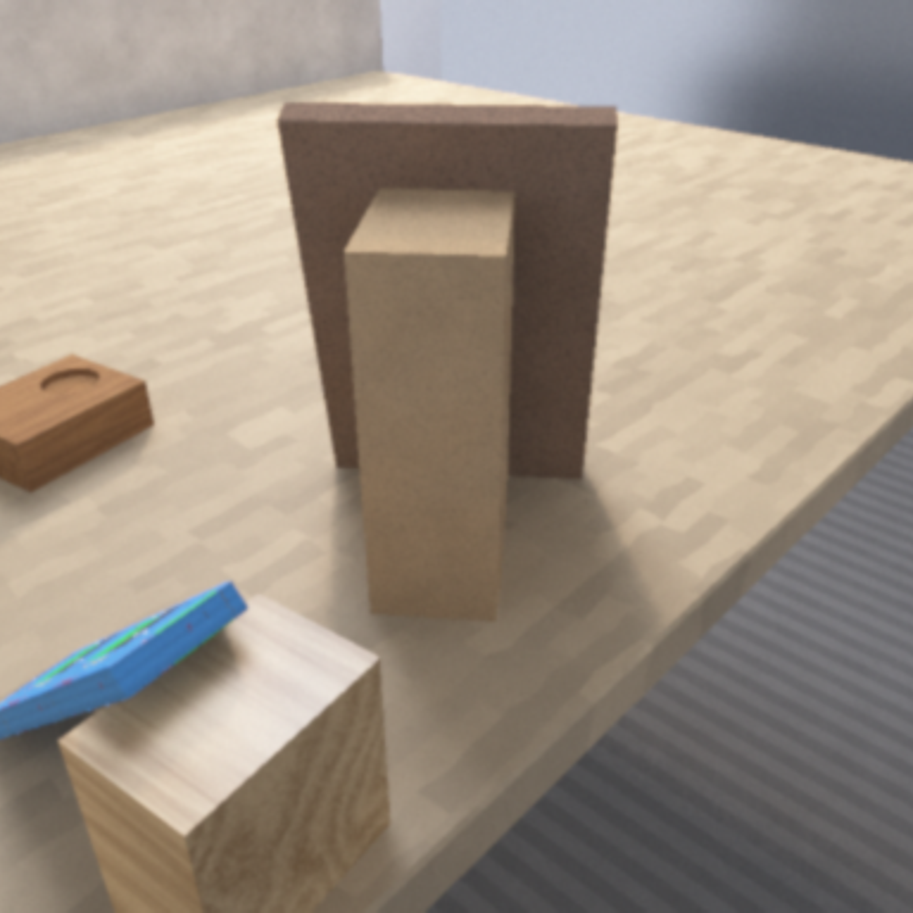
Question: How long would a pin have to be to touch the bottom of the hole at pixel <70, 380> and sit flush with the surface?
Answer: 0.005 m.

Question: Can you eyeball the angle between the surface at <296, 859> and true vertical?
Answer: 0 degrees.

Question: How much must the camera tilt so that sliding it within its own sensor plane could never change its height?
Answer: 58 degrees.

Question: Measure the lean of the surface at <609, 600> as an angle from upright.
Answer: 90 degrees.

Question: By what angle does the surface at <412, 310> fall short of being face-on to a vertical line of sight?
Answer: 90 degrees.

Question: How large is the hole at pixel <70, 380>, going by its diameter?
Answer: 0.034 m.

